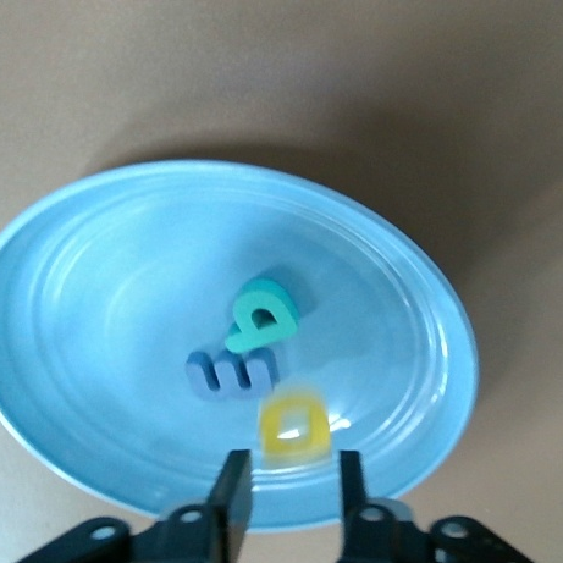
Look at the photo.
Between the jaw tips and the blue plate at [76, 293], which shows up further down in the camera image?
The jaw tips.

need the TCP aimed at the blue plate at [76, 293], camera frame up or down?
Up.

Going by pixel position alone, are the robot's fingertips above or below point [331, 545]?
Above.

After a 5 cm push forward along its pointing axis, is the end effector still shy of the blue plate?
Nope.

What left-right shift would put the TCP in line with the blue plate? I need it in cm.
8.6 cm to the left.

